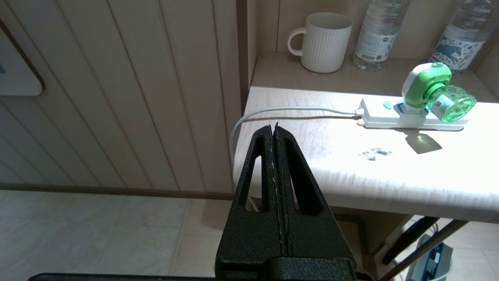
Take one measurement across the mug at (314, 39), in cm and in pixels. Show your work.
Physical size: about 11.7 cm
Opposite edges: (290, 33), (346, 47)
Apparent size = sqrt((346 - 290)^2 + (47 - 33)^2) = 58 px
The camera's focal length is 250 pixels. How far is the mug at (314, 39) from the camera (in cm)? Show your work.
Distance = focal length * physical size / apparent size = 250 * 11.7 / 58 = 50.4 cm
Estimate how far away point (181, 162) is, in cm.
109.5
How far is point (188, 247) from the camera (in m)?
1.14
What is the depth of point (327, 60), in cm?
52.5
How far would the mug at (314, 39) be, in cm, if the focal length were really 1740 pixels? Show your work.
Distance = focal length * physical size / apparent size = 1740 * 11.7 / 58 = 351.0 cm
